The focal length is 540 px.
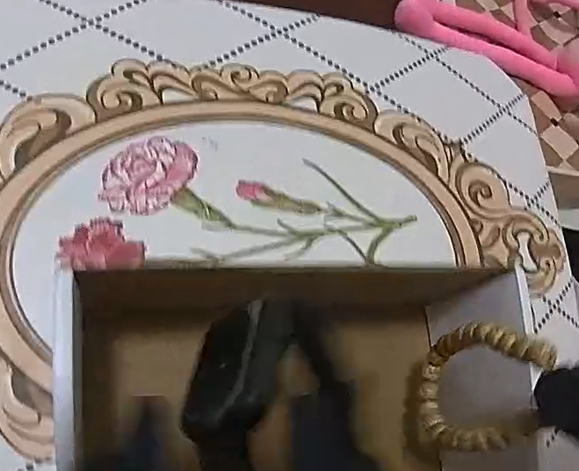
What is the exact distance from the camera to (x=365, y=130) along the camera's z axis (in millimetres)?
298

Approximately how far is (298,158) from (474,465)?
0.573 ft

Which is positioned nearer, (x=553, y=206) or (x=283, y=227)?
(x=283, y=227)

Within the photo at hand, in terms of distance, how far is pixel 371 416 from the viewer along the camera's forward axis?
0.24m

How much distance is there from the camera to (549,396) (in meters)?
0.14

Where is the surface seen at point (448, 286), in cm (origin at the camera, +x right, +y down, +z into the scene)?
(7.1, 2.1, 23.1)

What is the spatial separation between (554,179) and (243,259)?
22.87 inches

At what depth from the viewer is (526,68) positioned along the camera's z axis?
711 millimetres

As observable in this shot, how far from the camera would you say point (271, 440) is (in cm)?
22.5

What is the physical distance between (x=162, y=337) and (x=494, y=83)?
28.4 centimetres

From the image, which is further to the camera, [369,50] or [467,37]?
[467,37]

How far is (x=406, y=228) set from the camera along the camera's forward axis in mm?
286

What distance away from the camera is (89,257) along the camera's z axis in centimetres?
22.5

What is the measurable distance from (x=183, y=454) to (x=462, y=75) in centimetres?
29.1

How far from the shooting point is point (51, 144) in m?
0.23

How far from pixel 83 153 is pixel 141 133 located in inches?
1.19

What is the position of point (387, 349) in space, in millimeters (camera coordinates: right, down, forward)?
(48, 54, 255)

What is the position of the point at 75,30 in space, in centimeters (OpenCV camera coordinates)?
(-11.1, -11.2, 25.8)

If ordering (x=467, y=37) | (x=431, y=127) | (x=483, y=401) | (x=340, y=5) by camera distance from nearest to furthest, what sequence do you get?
(x=483, y=401) < (x=431, y=127) < (x=467, y=37) < (x=340, y=5)

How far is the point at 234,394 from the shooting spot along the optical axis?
136mm

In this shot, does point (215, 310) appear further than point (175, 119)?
No

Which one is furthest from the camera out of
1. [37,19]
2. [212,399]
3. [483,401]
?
[37,19]

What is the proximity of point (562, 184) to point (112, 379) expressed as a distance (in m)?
0.67
